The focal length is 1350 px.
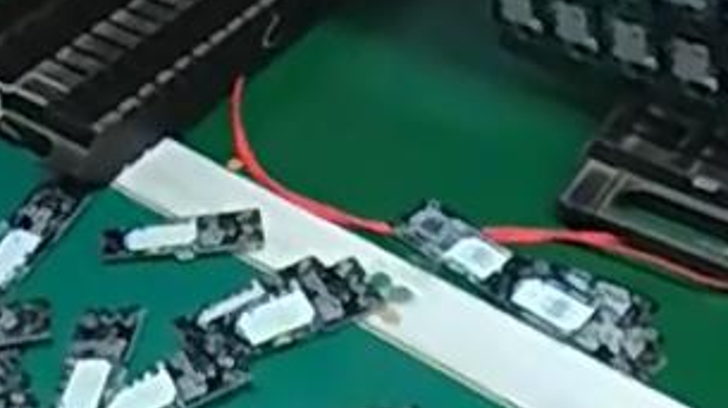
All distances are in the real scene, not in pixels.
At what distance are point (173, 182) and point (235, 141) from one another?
2.08 inches

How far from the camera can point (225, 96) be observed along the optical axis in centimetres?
71.6

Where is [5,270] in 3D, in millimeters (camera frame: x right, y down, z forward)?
(-163, 31, 607)

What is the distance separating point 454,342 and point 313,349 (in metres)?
0.060

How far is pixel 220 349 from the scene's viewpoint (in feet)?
1.855

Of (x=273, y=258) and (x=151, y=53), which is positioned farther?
(x=151, y=53)

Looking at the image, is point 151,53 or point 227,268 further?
point 151,53

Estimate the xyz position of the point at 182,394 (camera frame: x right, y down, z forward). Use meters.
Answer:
(-0.074, 0.078, 0.550)

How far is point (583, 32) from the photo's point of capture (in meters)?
0.658

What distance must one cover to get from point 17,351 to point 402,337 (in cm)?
16.3

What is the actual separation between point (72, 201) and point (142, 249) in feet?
0.161

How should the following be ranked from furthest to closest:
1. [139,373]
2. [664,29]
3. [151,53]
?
[151,53] → [664,29] → [139,373]

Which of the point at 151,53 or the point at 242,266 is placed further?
the point at 151,53

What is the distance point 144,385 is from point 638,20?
0.278 metres

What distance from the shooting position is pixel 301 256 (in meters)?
0.614

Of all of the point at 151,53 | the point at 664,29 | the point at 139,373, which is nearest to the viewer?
the point at 139,373

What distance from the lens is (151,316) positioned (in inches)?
23.06

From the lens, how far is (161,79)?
2.281ft

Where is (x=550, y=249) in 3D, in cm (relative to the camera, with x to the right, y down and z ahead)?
(8.4, 2.0, 63.1)

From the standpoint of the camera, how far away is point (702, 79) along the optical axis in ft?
2.092

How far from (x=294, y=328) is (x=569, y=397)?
11.5 centimetres

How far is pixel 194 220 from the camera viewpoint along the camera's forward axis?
628 millimetres

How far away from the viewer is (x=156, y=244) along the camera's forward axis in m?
0.619
